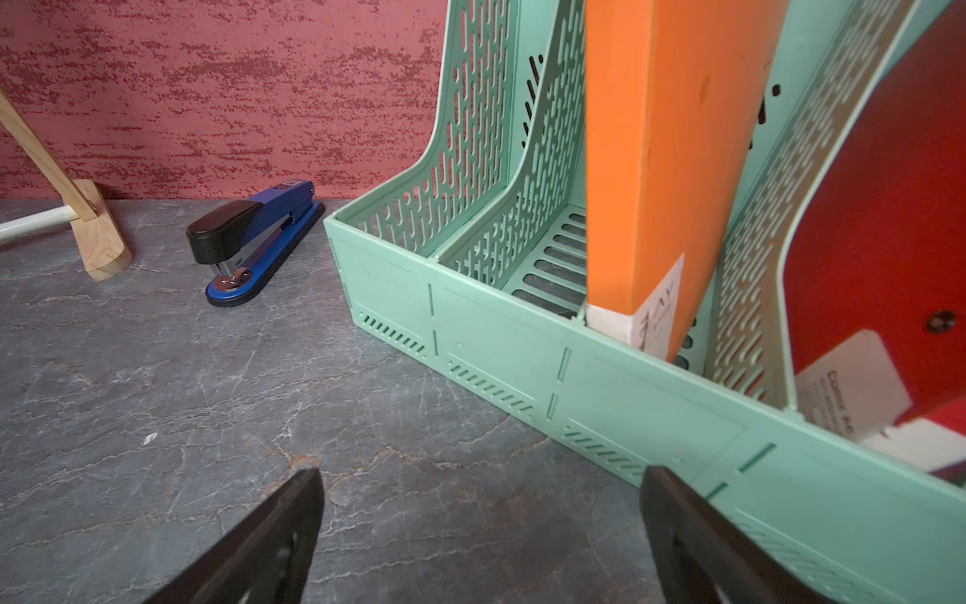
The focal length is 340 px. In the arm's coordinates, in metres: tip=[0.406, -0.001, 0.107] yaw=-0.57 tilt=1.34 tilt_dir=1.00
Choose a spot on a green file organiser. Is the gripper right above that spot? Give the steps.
Green file organiser: pixel (471, 335)
Going straight down, the gripper lands at: (480, 586)
Gap right in the picture ~ -0.005 m
Gap up in the picture ~ 0.094 m
Picture right, in the arm's axes = (cos(yaw), sin(yaw)) = (cos(-0.57), sin(-0.57)) = (0.842, -0.540)
Picture up, in the arm's axes = (-sin(yaw), cos(yaw)) = (0.540, 0.842)
Move = gap right * picture right + gap up * picture up = -0.005 * (0.842, -0.540) + 0.094 * (0.540, 0.842) = (0.047, 0.082) m
Target = tip + move = (0.406, -0.001) + (0.047, 0.082) = (0.453, 0.081) m
Length of the move = sqrt(0.047**2 + 0.082**2) = 0.095 m
Lined up (within 0.02 m)? 0.095 >= 0.02, so no
